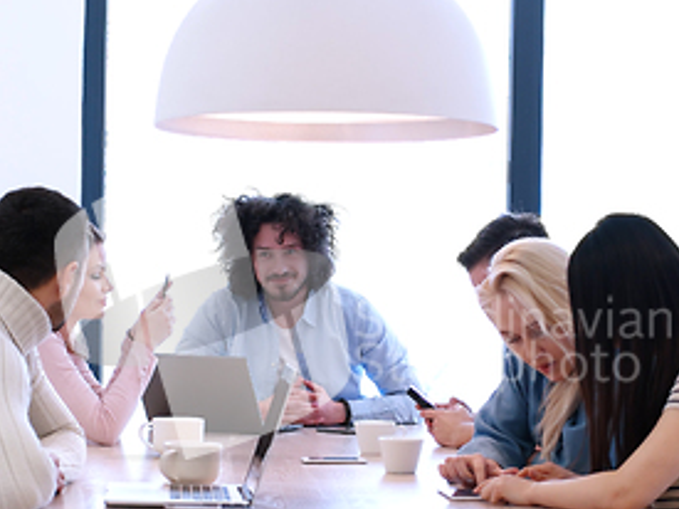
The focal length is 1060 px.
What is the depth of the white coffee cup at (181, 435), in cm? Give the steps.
Endpoints: (151, 435), (204, 435)
True size: about 10.3 cm
Apparent size = 204 - 151 = 53 px
Depth = focal length * true size / apparent size = 1060 * 10.3 / 53 = 206.0 cm
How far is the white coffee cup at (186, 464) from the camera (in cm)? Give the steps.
Endpoints: (159, 464), (220, 464)
True size: about 10.4 cm
Apparent size = 220 - 159 = 61 px
Depth = focal length * true size / apparent size = 1060 * 10.4 / 61 = 180.7 cm
